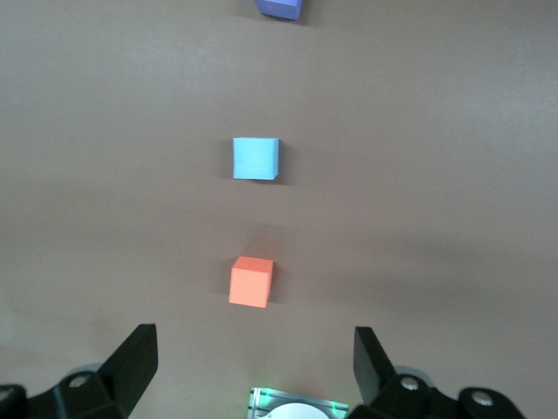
(1) The orange block at (251, 281) sits on which side of the fingers, left or right?
Solution: Left
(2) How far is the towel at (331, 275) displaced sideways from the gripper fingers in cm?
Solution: I don't see any towel in this image.
